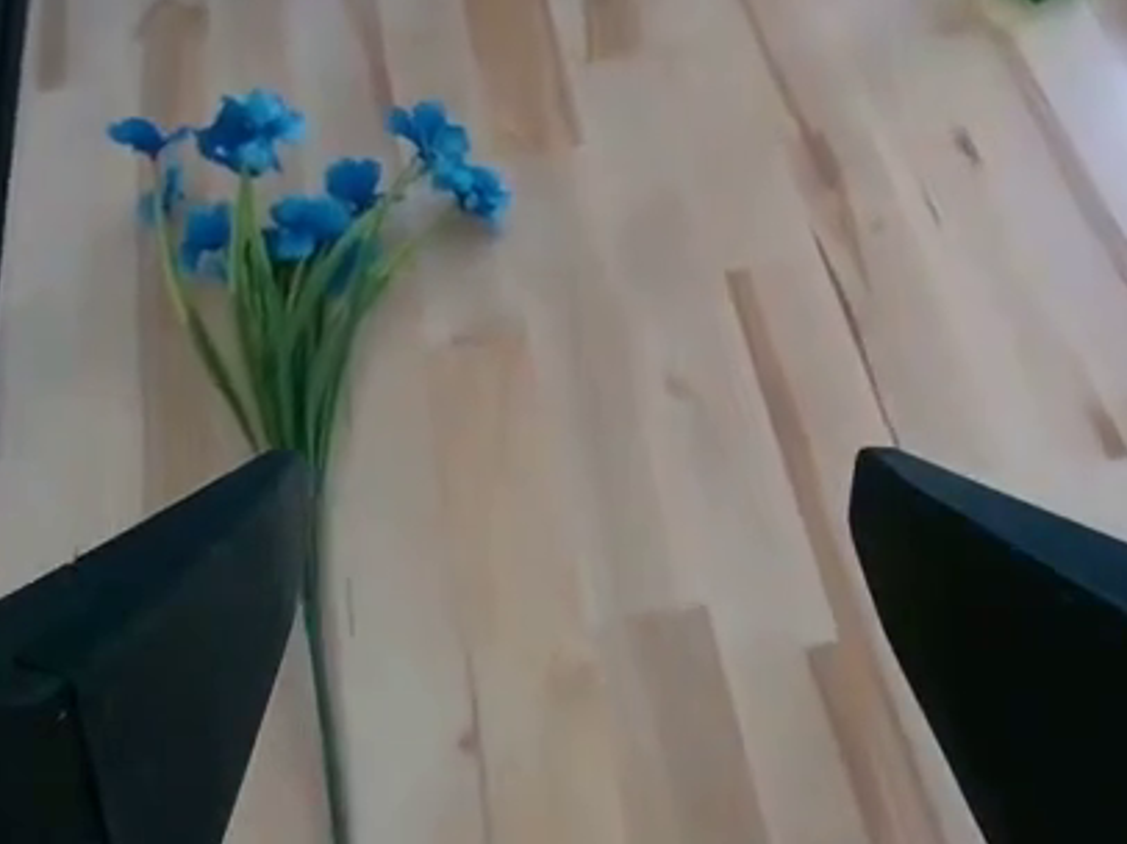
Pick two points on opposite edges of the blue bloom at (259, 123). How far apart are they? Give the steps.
Real size ≈ 3.4 cm
Edges: (224, 164), (281, 99)
Size in pixels = √((281 - 224)² + (164 - 99)²) = 86 px
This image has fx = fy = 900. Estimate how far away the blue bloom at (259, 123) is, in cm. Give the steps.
Distance from the camera = focal length · real size / size in pixels = 900 · 3.4 / 86 = 35.6 cm
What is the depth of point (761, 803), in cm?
29.7
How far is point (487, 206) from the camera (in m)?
0.382
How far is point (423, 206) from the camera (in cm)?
41.0
